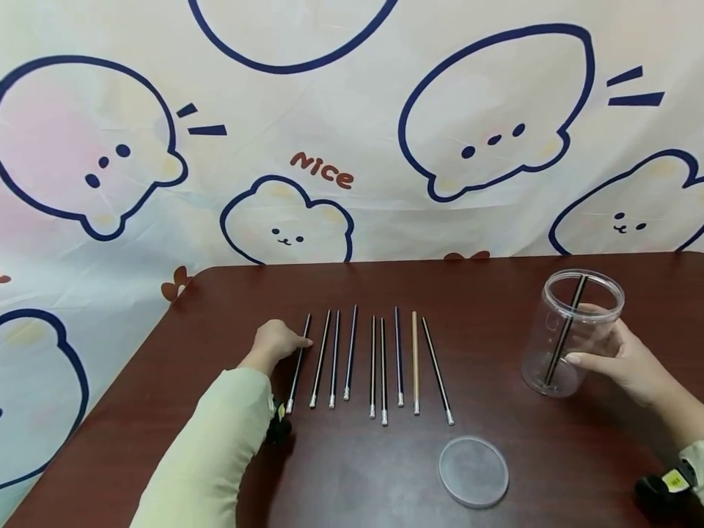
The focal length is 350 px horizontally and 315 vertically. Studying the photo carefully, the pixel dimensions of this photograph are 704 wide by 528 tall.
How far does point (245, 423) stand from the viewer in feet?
1.152

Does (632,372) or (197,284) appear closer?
(632,372)

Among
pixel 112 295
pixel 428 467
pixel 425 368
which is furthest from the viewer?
pixel 112 295

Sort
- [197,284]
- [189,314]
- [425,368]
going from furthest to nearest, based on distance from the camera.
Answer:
[197,284], [189,314], [425,368]

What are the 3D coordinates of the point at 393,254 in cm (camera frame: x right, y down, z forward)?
(8.1, -2.0, 66.9)

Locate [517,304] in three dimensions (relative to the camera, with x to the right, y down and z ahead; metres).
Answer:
(0.275, 0.075, 0.563)

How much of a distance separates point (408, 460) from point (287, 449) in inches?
5.83

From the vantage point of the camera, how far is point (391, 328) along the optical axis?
560mm

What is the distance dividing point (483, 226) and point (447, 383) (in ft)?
1.023

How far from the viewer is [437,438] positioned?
416mm

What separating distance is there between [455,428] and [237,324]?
394mm

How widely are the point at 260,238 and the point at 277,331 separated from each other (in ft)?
0.887

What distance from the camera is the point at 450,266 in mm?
665

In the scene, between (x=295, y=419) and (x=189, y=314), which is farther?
(x=189, y=314)

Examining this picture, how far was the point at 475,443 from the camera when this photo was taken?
39.4 centimetres

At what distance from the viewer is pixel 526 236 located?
0.613 meters

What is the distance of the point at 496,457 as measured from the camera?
376 mm

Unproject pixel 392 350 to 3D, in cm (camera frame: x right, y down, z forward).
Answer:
(6.1, 14.5, 52.5)

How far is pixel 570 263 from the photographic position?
2.154 feet

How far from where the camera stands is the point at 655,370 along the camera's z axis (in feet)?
1.078

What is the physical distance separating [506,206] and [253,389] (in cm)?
49.2

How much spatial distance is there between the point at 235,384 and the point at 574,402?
1.354 ft

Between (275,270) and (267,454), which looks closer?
(267,454)
